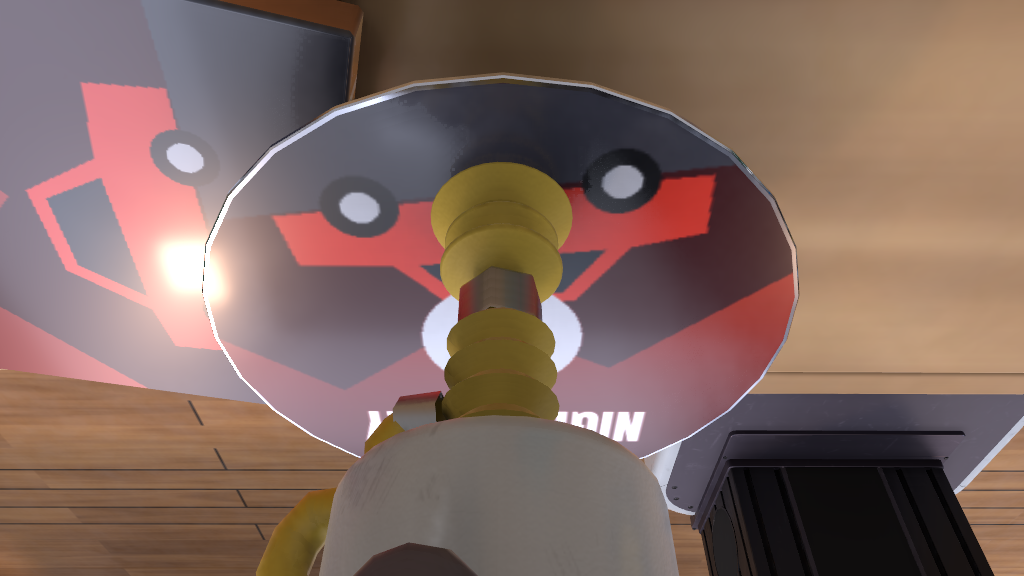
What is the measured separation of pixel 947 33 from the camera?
0.507ft

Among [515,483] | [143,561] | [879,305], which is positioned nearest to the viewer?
[515,483]

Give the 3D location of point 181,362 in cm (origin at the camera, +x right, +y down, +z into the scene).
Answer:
(-10.0, 2.3, 21.3)

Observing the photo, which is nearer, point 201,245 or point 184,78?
point 184,78

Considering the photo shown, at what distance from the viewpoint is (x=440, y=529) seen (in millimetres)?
64

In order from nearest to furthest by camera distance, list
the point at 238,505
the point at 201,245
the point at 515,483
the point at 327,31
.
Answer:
1. the point at 515,483
2. the point at 327,31
3. the point at 201,245
4. the point at 238,505

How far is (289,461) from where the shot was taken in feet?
4.789

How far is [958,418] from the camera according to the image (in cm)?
91.5

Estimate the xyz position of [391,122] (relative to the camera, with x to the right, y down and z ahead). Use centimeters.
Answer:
(-1.9, -2.6, 10.9)

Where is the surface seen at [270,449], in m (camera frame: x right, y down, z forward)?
(-0.491, 0.328, 1.426)

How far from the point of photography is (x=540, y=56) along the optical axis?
0.518ft

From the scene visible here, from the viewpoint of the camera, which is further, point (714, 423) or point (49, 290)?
point (714, 423)

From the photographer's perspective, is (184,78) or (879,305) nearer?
(184,78)

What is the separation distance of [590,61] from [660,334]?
64mm

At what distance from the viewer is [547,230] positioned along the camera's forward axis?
0.115 metres

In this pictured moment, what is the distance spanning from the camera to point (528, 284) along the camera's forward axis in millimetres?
106

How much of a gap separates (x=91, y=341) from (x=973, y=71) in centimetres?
24.2

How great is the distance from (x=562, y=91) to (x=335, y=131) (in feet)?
0.118

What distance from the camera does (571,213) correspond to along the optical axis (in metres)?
0.122

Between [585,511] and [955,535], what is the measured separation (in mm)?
1047

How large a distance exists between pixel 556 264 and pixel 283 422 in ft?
4.427

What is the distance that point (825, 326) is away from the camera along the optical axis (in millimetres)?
224
